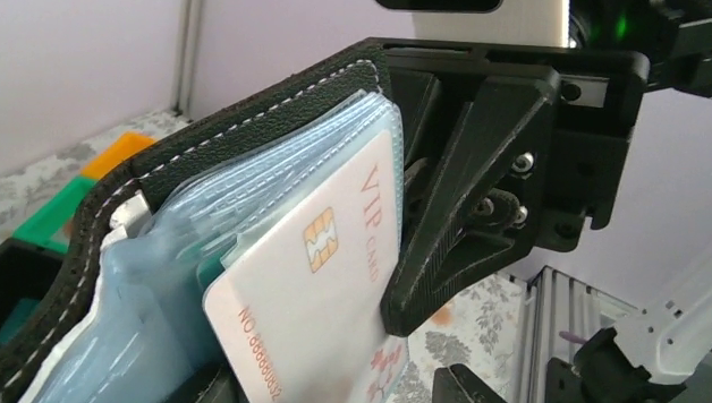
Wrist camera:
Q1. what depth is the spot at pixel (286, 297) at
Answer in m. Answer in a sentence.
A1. From the lens, the spot at pixel (286, 297) is about 0.087 m away.

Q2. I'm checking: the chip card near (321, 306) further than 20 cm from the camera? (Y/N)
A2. N

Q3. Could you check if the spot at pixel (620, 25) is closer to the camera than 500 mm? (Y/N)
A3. Y

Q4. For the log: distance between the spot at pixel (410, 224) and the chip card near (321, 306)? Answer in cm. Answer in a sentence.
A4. Measured in 3D, the distance from the spot at pixel (410, 224) to the chip card near (321, 306) is 4.5 cm.

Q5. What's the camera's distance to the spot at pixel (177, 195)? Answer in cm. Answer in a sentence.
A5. From where the picture was taken, the spot at pixel (177, 195) is about 7.9 cm away.

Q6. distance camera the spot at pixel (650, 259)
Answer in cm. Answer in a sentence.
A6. The distance between the lens and the spot at pixel (650, 259) is 78.1 cm.

